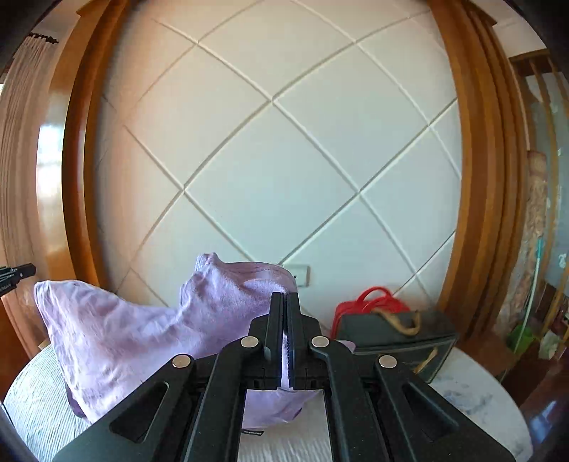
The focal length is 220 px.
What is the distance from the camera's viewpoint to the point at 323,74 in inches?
22.08

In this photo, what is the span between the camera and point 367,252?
2.353ft

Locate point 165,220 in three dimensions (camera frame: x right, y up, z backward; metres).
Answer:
(-0.421, 0.084, -0.702)

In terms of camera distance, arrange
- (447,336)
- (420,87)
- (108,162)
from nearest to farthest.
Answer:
1. (447,336)
2. (420,87)
3. (108,162)

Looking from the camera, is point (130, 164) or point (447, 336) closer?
point (447, 336)

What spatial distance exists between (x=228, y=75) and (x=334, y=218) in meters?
0.614

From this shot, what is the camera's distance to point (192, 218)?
699 millimetres

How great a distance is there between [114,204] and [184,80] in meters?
0.555

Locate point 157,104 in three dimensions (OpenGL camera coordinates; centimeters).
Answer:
(-46.6, 51.4, -59.2)

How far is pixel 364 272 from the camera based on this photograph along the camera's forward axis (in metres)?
0.736

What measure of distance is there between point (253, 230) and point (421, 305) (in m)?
0.752

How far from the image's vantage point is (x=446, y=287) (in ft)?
2.408

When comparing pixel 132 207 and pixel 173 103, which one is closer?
pixel 173 103

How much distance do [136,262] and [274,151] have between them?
0.681m

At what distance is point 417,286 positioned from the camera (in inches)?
29.46

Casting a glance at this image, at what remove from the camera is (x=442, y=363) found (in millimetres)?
370

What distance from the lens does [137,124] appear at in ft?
1.998
